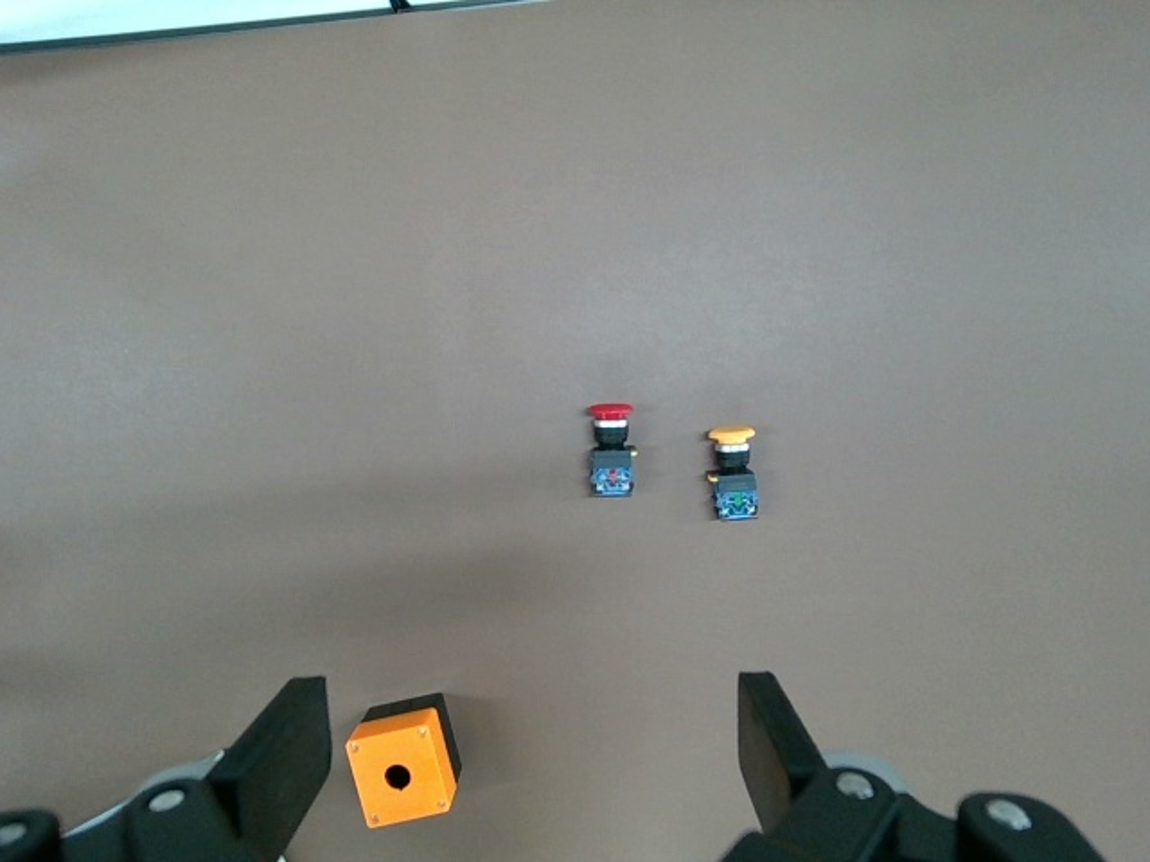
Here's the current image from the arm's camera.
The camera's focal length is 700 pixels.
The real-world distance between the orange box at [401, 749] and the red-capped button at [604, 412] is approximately 327 mm.
